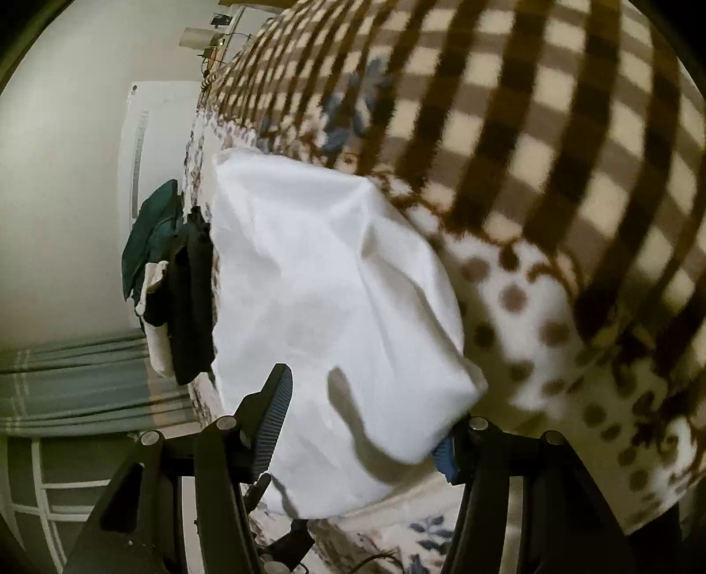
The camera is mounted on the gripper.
Q1. For this image, determine the depth of the surface at (x=334, y=173). Report lengths in m.
A1. Estimated at 0.126 m.

Q2. How far do you reckon the surface at (x=371, y=256) is from the surface at (x=449, y=353)? Report lengths in m.
A2. approx 0.049 m

Q3. Find the depth of the surface at (x=197, y=254). Report lengths in m.
A3. It's roughly 0.394 m from the lens.

